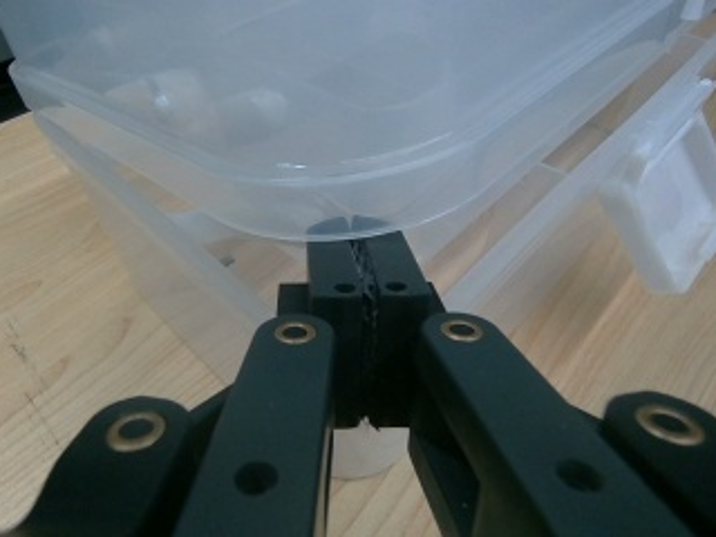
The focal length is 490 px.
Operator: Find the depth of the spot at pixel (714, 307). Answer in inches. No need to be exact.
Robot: 10 inches
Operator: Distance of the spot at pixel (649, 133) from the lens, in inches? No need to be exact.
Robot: 7 inches
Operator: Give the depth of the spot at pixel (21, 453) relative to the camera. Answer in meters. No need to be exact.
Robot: 0.19 meters
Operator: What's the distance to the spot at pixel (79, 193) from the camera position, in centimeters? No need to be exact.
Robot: 30 centimeters
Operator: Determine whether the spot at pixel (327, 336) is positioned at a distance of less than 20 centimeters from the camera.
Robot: Yes
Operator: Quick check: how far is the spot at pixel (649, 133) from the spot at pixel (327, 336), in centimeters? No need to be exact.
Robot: 16 centimeters
